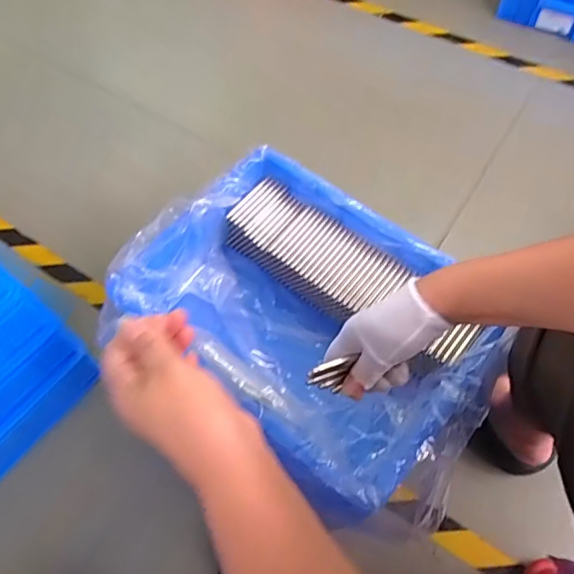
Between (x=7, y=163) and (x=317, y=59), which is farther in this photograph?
(x=317, y=59)

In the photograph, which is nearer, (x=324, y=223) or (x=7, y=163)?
(x=324, y=223)

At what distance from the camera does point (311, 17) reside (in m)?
1.335

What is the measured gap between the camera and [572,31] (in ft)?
4.088

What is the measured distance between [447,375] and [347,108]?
1050 mm

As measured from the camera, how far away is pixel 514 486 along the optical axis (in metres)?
0.785

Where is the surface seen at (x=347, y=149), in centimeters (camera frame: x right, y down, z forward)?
(17.4, -39.8, 146.8)

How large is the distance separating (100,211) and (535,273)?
2.968 feet

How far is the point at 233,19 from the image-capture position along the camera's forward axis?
4.602 ft

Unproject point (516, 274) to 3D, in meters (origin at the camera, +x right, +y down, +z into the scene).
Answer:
(0.185, -0.010, 0.410)

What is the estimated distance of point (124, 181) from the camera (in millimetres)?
1061

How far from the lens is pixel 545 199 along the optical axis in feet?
4.437

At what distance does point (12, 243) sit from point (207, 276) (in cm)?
50.6

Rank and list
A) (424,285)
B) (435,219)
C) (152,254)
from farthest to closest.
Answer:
(435,219), (152,254), (424,285)

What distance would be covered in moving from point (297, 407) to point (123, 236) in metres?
0.642

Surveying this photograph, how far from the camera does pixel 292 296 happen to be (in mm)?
725

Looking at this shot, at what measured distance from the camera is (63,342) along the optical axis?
0.756 meters

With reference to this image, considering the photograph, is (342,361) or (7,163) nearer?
(342,361)

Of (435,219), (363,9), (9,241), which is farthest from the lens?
(435,219)

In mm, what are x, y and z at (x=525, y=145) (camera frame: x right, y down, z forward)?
(603, -356, 1282)

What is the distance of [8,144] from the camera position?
1.033 m

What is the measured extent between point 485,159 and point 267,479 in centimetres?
126.3

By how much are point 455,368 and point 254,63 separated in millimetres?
1187
